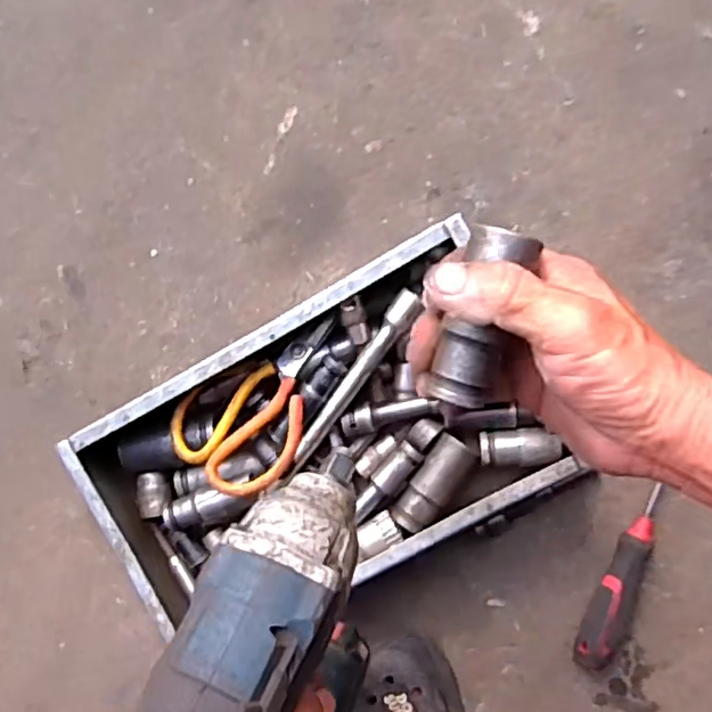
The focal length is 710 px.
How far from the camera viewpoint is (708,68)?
0.58m

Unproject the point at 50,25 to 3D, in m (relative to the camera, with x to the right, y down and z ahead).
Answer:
(-0.252, -0.267, 0.607)

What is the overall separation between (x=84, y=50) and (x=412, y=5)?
0.880 feet

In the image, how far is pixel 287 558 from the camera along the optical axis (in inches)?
10.80

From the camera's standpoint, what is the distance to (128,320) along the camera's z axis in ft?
1.97

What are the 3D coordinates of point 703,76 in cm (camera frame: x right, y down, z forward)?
(26.4, -20.9, 58.0)

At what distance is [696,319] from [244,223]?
0.37m

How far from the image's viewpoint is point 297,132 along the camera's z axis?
0.59m

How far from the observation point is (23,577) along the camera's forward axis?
0.60 meters

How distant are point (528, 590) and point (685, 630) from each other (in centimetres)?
12.7

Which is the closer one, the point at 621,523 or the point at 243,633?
the point at 243,633

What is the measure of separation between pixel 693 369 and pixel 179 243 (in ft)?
1.43

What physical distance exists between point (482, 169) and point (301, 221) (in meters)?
0.15

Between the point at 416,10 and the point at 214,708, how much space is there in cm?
53.4

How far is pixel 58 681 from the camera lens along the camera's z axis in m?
0.59

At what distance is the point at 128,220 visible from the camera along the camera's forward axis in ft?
1.99

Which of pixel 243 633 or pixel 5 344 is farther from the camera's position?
pixel 5 344

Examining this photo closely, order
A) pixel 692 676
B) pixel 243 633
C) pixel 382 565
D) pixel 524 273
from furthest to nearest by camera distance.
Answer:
pixel 692 676 > pixel 382 565 > pixel 524 273 > pixel 243 633

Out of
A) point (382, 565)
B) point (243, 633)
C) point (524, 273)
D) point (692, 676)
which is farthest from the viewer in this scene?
point (692, 676)

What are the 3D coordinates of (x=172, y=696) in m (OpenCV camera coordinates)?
(-0.067, 0.123, 0.240)

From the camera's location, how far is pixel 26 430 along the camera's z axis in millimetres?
607

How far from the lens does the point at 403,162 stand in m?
0.59

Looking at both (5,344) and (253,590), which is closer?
(253,590)
